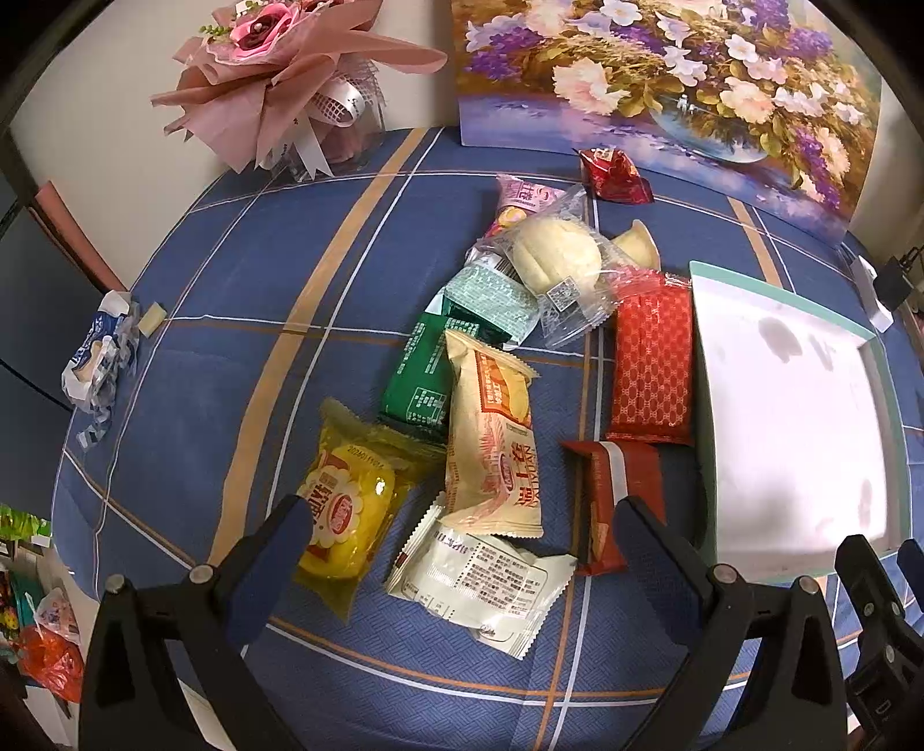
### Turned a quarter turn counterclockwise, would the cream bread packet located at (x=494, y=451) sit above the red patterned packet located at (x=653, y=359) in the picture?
No.

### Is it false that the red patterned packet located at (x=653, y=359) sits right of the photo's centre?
No.

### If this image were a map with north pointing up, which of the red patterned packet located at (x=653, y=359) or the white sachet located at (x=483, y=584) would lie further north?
The red patterned packet.

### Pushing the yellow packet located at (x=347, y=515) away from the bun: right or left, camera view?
Left.

